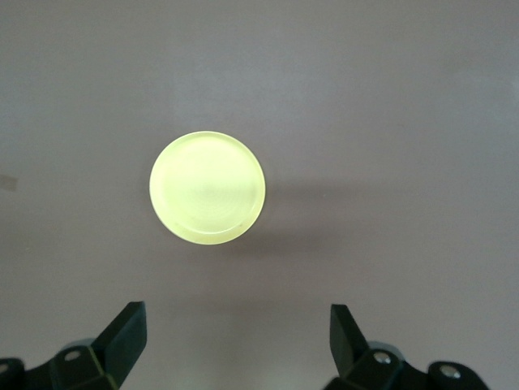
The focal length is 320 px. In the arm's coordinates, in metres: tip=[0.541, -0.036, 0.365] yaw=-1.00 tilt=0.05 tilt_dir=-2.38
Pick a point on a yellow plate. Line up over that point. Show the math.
Yellow plate: at (208, 187)
Spot straight below the gripper: (250, 195)
Error right in the picture ≈ -0.069 m
Error up in the picture ≈ 0.015 m
Picture right, in the arm's axes = (cos(yaw), sin(yaw)) = (cos(-1.00), sin(-1.00)) = (0.540, -0.841)
Picture up, in the arm's axes = (-sin(yaw), cos(yaw)) = (0.841, 0.540)
Move = error right · picture right + error up · picture up = -0.069 · (0.540, -0.841) + 0.015 · (0.841, 0.540) = (-0.025, 0.066) m
New position = tip + move = (0.541, -0.036) + (-0.025, 0.066) = (0.516, 0.030) m
Length of the move = √((-0.025)² + 0.066²) = 0.071 m
Lined up already (within 0.02 m)? 0.071 ≥ 0.02, so no
